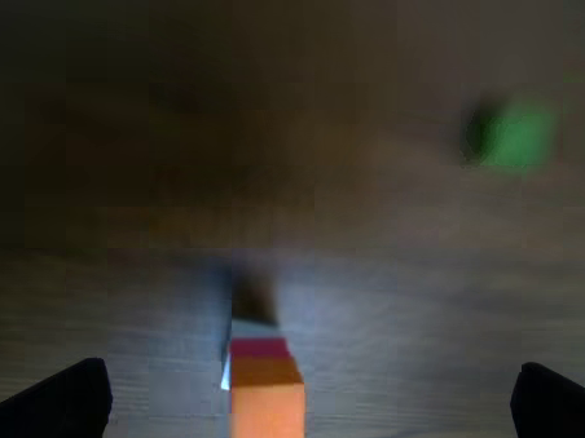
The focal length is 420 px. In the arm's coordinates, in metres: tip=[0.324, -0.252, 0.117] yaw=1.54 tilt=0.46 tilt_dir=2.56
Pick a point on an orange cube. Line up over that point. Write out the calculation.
Orange cube: at (267, 403)
Going straight down, the gripper lands at: (261, 283)
Error right in the picture ≈ -0.004 m
Error up in the picture ≈ -0.024 m
Picture right, in the arm's axes = (cos(yaw), sin(yaw)) = (cos(1.54), sin(1.54)) = (0.031, 1.000)
Picture up, in the arm's axes = (-sin(yaw), cos(yaw)) = (-1.000, 0.031)
Move = error right × picture right + error up × picture up = -0.004 × (0.031, 1.000) + (-0.024) × (-1.000, 0.031) = (0.024, -0.005) m
Target = tip + move = (0.324, -0.252) + (0.024, -0.005) = (0.348, -0.257) m
Length of the move = √(0.024² + (-0.005)²) = 0.025 m
Lined up already (within 0.02 m)? 0.025 ≥ 0.02, so no
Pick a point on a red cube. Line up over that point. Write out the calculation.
Red cube: at (260, 348)
Going straight down, the gripper lands at: (261, 283)
Error right in the picture ≈ -0.003 m
Error up in the picture ≈ -0.020 m
Picture right, in the arm's axes = (cos(yaw), sin(yaw)) = (cos(1.54), sin(1.54)) = (0.031, 1.000)
Picture up, in the arm's axes = (-sin(yaw), cos(yaw)) = (-1.000, 0.031)
Move = error right × picture right + error up × picture up = -0.003 × (0.031, 1.000) + (-0.020) × (-1.000, 0.031) = (0.020, -0.004) m
Target = tip + move = (0.324, -0.252) + (0.020, -0.004) = (0.344, -0.256) m
Length of the move = √(0.020² + (-0.004)²) = 0.02040 m
Lined up already (within 0.02 m)? 0.02040 ≥ 0.02, so no
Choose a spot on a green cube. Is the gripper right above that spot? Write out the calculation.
Green cube: at (514, 136)
Going straight down, the gripper lands at: (261, 283)
Error right in the picture ≈ 0.122 m
Error up in the picture ≈ 0.076 m
Picture right, in the arm's axes = (cos(yaw), sin(yaw)) = (cos(1.54), sin(1.54)) = (0.031, 1.000)
Picture up, in the arm's axes = (-sin(yaw), cos(yaw)) = (-1.000, 0.031)
Move = error right × picture right + error up × picture up = 0.122 × (0.031, 1.000) + 0.076 × (-1.000, 0.031) = (-0.072, 0.124) m
Target = tip + move = (0.324, -0.252) + (-0.072, 0.124) = (0.252, -0.128) m
Length of the move = √((-0.072)² + 0.124²) = 0.143 m
Lined up (within 0.02 m)? 0.143 ≥ 0.02, so no
